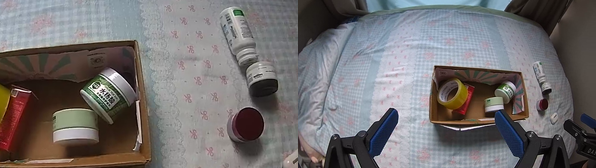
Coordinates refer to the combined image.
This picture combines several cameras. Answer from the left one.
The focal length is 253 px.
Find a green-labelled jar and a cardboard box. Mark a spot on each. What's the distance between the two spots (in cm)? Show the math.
Green-labelled jar: pixel (108, 93), depth ~ 34.7 cm
Cardboard box: pixel (40, 163), depth ~ 30.5 cm
Difference in the image plane ~ 12.3 cm
Depth difference = 34.7 - 30.5 = 4.2 cm
Distance = sqrt(difference in the image plane**2 + depth difference**2) = sqrt(12.3**2 + 4.2**2) = 13.0 cm
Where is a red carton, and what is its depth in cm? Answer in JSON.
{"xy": [13, 124], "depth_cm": 36.9}
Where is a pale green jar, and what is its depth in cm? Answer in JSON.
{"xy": [75, 130], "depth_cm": 33.9}
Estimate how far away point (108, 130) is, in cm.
39.3
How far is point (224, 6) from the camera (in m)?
0.45
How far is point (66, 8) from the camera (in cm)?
47.5
